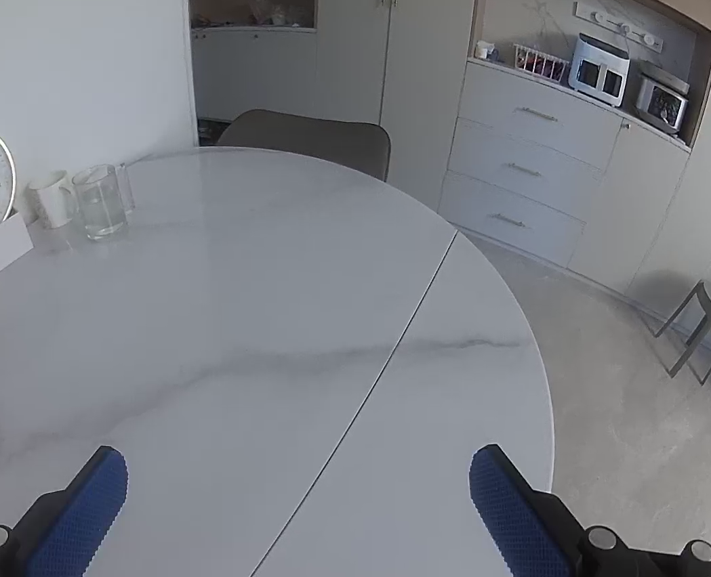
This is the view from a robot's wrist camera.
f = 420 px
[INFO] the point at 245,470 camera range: 14.7 inches
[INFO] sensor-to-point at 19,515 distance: 10.7 inches
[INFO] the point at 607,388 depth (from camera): 59.6 inches
